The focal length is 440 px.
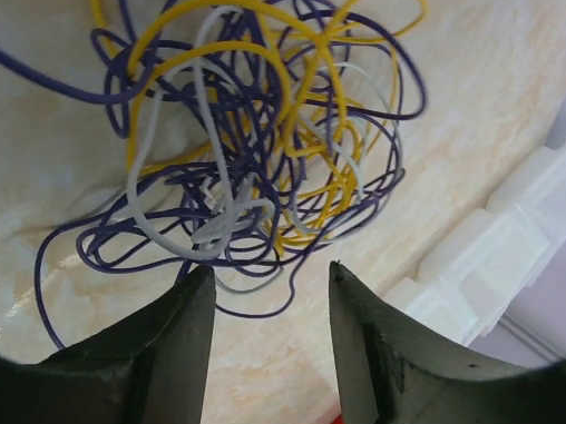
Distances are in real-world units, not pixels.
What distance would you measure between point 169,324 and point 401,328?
48mm

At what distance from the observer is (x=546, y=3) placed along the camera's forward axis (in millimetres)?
302

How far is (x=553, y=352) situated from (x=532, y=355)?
4.5 cm

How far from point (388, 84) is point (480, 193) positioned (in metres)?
0.30

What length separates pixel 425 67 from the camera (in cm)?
24.4

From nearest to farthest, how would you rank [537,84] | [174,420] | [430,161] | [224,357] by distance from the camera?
[174,420] < [224,357] < [430,161] < [537,84]

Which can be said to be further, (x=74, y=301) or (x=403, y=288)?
(x=403, y=288)

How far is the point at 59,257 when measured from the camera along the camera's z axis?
0.494 feet

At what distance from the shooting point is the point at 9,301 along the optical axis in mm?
146

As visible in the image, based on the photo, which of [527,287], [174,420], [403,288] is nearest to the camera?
[174,420]

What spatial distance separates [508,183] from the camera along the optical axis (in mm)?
508

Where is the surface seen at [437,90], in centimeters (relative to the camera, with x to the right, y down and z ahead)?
(9.4, -7.4, 27.0)

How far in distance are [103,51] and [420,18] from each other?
158 millimetres

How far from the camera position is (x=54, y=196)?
0.14m

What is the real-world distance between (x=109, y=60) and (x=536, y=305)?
0.96 metres

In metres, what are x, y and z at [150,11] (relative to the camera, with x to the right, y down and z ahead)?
(-0.038, -0.057, 0.123)

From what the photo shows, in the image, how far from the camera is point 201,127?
0.16 metres

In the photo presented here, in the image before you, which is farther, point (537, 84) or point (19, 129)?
point (537, 84)

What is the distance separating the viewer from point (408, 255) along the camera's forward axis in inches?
17.12

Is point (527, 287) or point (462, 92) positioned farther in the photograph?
point (527, 287)

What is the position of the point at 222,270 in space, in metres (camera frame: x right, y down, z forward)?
(-0.032, 0.031, 0.227)

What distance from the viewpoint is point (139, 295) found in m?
0.19
